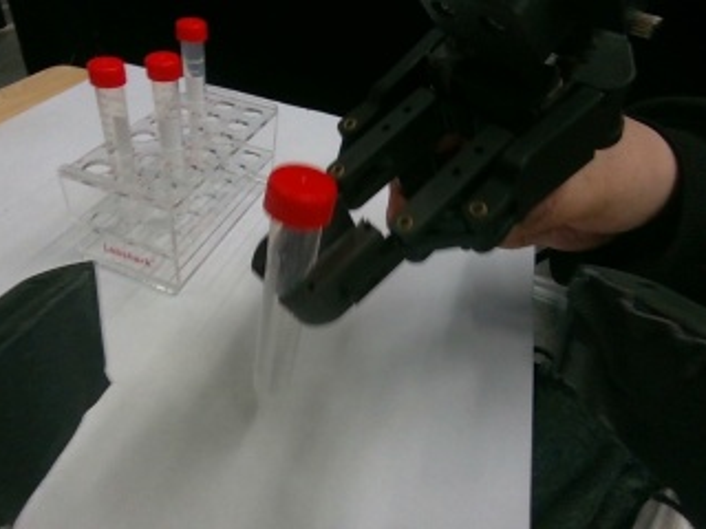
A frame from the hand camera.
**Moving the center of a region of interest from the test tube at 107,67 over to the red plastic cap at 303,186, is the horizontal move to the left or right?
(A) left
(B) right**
B

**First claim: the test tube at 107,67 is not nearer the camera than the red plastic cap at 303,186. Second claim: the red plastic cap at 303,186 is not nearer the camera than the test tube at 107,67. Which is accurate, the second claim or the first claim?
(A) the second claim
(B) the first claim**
B

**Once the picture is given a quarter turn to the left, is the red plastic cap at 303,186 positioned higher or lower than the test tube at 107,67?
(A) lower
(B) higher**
B

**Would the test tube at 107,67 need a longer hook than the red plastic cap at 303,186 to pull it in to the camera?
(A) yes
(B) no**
A

